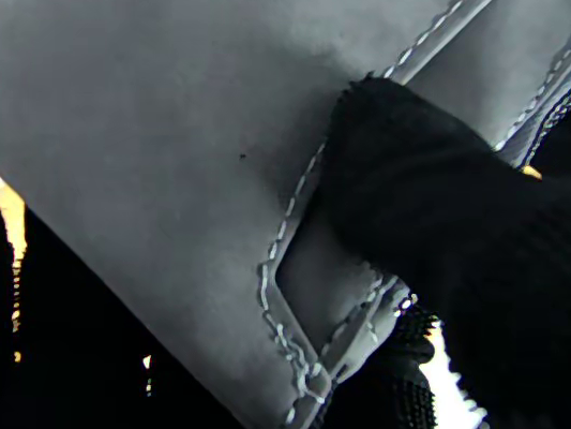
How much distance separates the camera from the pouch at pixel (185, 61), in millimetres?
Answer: In this image, the depth of the pouch at pixel (185, 61) is roughly 114 mm.
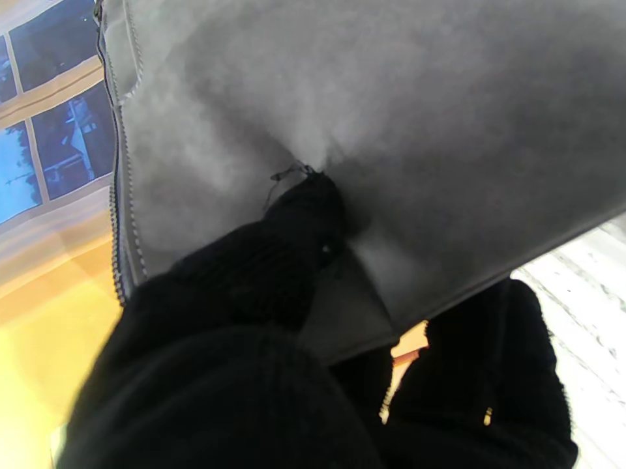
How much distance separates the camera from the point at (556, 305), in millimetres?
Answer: In this image, the depth of the point at (556, 305) is roughly 245 mm.
